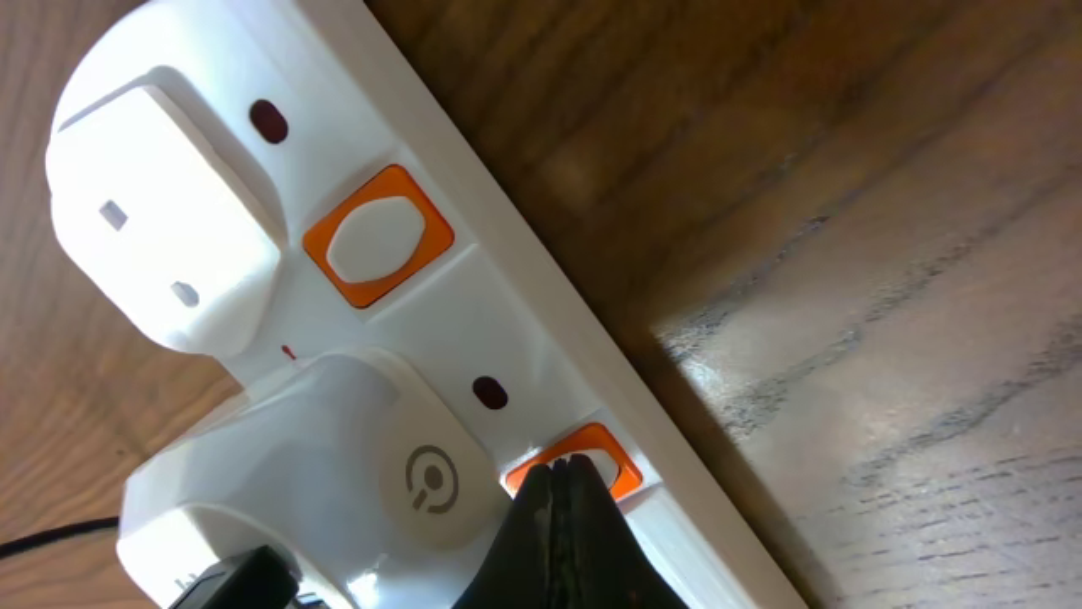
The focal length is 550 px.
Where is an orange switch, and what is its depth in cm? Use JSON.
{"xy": [384, 234], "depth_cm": 8.7}
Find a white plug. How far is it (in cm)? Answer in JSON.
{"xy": [163, 235], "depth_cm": 9.4}
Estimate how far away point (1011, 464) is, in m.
0.094
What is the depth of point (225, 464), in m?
0.074
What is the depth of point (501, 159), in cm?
9.9
